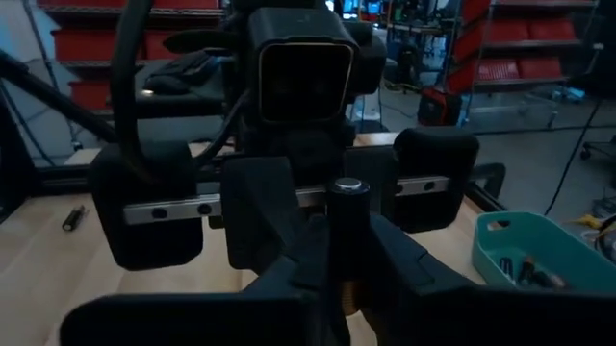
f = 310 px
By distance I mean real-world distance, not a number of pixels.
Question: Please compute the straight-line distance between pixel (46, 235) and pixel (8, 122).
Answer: 17.3cm

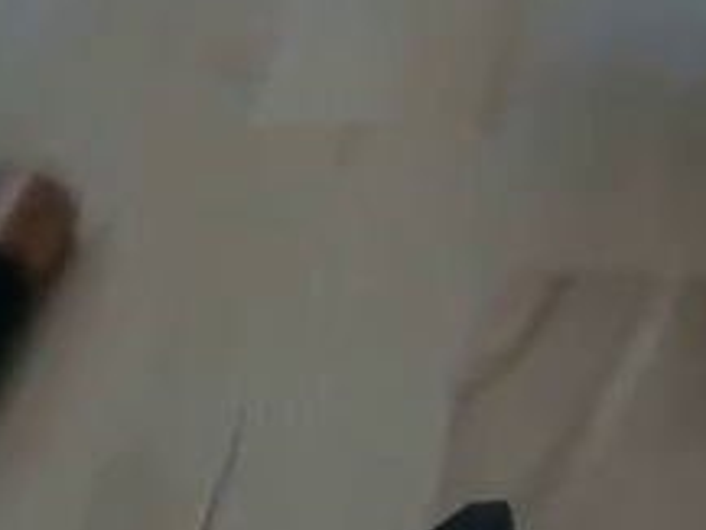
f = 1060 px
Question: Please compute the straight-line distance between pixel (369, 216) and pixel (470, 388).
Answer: 3.9cm

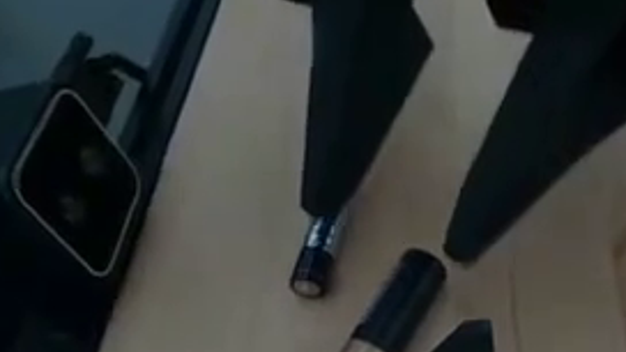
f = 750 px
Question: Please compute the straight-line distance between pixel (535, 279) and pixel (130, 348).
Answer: 11.6cm

